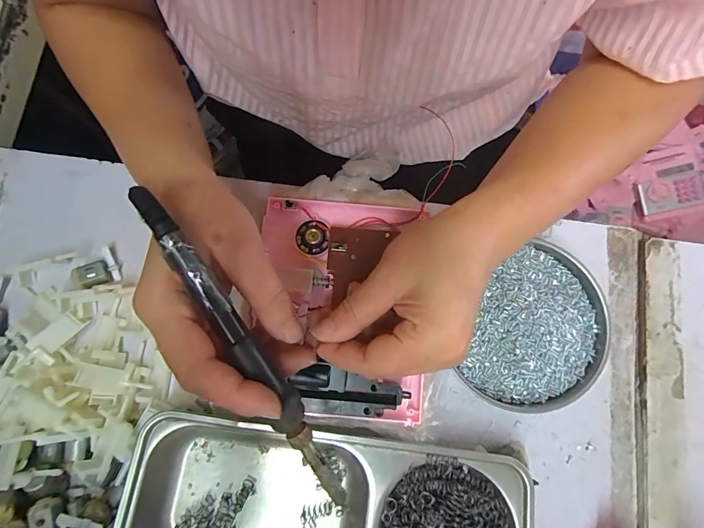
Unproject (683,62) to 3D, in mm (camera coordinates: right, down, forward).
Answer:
(202, -123, 227)

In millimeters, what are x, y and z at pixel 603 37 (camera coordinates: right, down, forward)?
(169, -153, 251)

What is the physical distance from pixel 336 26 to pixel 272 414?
0.735ft

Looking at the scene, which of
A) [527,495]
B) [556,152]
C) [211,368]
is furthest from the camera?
[527,495]

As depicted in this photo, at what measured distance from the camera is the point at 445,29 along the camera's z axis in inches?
8.98

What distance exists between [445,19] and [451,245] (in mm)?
137

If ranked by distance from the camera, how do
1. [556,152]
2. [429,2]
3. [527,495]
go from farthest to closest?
[527,495] → [556,152] → [429,2]

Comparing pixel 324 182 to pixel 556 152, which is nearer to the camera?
pixel 556 152

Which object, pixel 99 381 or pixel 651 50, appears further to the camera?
pixel 99 381

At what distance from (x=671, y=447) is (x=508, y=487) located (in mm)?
146

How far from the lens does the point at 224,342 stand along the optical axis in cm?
18.8

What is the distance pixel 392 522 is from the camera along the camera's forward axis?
10.39 inches

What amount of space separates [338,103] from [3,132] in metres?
0.348

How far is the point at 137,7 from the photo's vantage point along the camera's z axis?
286 millimetres

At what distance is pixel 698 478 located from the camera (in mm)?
292

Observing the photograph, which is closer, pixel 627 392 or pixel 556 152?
pixel 556 152

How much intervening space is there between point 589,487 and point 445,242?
25.3 centimetres

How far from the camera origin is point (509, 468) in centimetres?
27.0

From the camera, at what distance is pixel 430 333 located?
0.189m

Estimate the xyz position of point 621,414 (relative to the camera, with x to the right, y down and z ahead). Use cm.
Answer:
(22.5, 12.5, 31.1)

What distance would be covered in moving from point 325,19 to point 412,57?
60 mm

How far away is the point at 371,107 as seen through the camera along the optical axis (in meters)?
0.280

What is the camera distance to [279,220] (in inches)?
11.70
